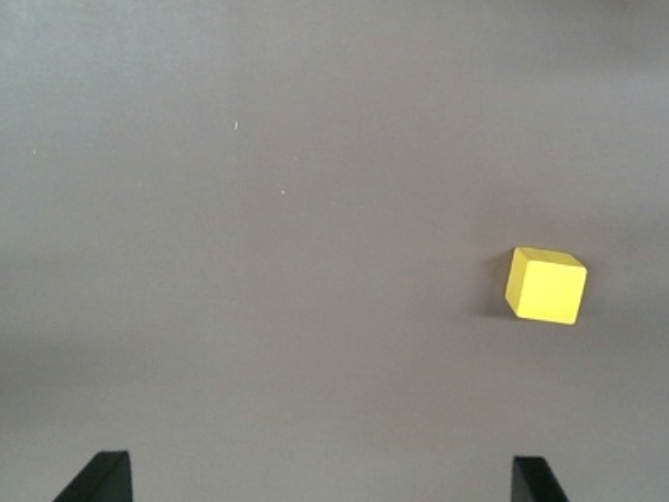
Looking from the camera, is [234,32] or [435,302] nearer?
[234,32]

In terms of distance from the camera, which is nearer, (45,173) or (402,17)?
(402,17)

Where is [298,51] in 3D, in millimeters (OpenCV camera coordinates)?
(-29, -162, 522)

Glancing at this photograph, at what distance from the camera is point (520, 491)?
0.140m

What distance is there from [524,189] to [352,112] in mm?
159

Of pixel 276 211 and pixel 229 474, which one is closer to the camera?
pixel 276 211

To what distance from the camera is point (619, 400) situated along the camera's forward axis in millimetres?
580

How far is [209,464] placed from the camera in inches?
24.37

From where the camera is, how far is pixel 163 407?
0.607 m

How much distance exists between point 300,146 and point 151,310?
0.649 ft

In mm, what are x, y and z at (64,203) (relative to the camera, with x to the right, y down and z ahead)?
(-230, -41, 564)

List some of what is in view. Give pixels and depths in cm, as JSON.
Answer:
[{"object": "block", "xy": [546, 286], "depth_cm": 50.3}]

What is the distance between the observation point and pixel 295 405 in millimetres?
599

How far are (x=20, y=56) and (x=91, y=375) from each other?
0.928 feet

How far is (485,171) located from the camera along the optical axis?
53.7 centimetres

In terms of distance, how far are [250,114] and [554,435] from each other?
0.398m

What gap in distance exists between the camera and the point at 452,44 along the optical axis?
513 millimetres

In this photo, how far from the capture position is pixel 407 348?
58.0cm
